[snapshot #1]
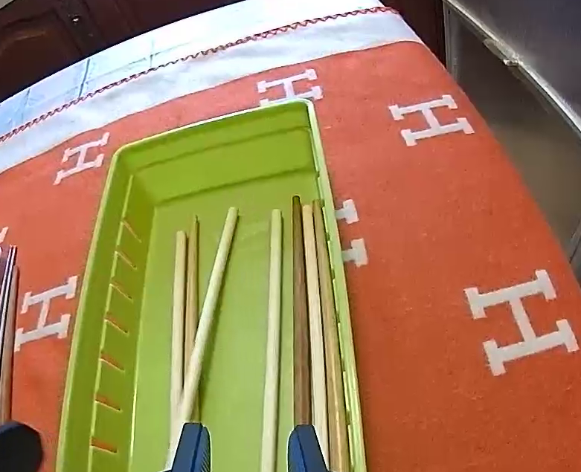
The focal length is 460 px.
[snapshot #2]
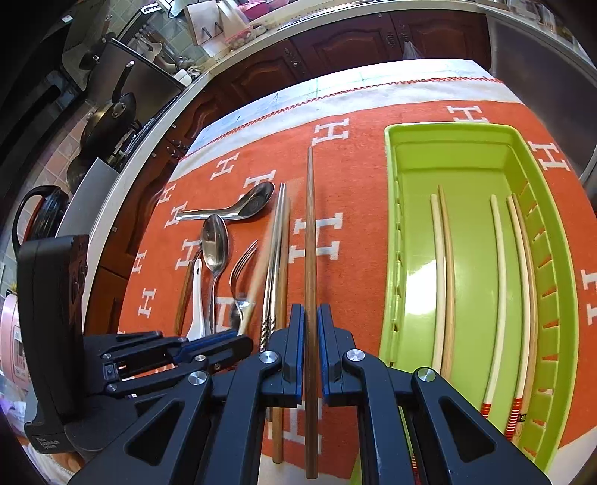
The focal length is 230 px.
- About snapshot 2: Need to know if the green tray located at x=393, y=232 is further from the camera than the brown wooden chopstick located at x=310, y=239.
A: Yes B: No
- B
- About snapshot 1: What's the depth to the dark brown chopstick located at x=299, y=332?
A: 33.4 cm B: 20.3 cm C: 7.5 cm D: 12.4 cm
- B
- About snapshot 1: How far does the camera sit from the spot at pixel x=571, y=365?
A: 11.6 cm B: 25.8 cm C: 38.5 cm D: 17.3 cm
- D
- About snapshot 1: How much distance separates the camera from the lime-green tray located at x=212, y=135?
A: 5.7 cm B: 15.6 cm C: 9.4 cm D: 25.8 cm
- D
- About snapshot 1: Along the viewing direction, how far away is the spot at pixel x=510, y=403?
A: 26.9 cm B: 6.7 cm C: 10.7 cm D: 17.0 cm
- D
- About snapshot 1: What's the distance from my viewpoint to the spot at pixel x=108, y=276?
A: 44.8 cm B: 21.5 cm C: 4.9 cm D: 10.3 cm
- B
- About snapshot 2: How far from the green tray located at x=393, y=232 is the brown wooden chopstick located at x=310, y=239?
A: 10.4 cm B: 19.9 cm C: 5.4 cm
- C
